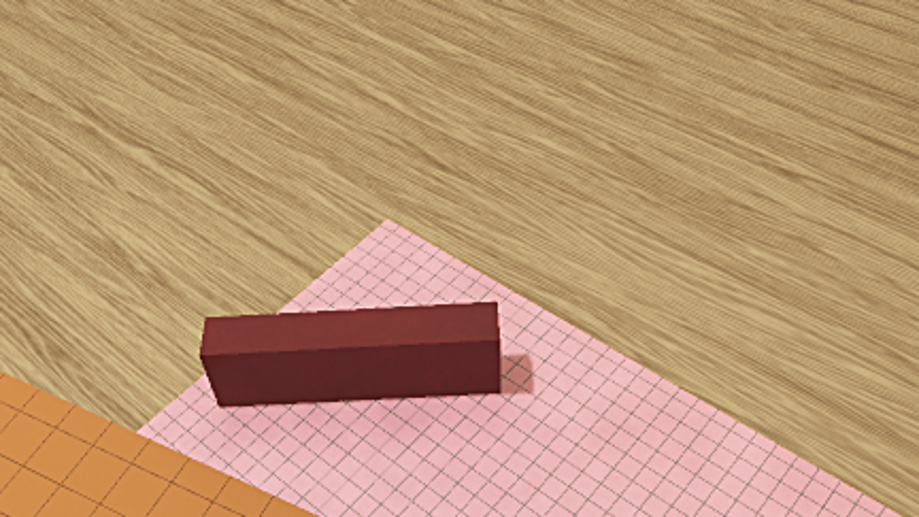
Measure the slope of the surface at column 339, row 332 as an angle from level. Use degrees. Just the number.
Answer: 0
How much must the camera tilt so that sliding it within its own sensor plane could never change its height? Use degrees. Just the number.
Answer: 43
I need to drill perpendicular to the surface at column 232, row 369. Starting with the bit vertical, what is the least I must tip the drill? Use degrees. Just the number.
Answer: 90
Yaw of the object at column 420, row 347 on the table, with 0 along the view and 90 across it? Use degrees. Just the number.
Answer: 90
